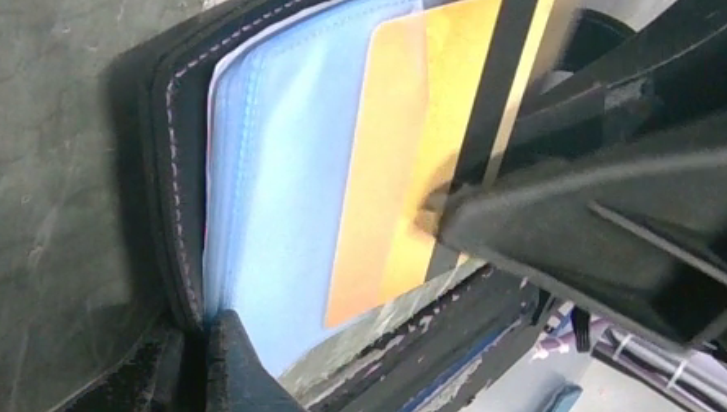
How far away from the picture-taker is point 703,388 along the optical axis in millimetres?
770

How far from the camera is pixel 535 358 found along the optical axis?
1.700 ft

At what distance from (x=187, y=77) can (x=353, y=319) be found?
0.338 ft

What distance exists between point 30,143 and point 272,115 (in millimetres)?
41

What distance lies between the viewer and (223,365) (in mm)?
105

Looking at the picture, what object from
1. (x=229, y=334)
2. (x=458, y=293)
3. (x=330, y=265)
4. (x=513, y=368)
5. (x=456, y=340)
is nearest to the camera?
(x=229, y=334)

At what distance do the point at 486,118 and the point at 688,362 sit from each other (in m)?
0.684

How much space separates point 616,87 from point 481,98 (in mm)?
42

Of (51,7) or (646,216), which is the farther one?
(646,216)

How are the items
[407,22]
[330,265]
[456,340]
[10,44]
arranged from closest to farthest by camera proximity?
[10,44]
[407,22]
[330,265]
[456,340]

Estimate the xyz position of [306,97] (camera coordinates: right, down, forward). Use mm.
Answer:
(-11, -19, 127)

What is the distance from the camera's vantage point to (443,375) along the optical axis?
1.117 ft

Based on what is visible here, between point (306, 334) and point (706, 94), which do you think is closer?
point (306, 334)

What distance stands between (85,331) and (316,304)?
0.060 m

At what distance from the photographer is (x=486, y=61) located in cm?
17.1

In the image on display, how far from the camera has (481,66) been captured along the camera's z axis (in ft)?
0.558

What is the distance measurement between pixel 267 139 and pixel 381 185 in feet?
0.149

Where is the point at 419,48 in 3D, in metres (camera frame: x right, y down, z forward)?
(0.010, -0.032, 0.149)

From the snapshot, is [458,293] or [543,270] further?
[458,293]

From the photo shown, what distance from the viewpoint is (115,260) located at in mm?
122

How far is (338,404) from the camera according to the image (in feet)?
0.824

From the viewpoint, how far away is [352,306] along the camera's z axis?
0.185 m

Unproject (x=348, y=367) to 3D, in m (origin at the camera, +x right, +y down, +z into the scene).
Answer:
(-0.006, 0.055, 0.243)
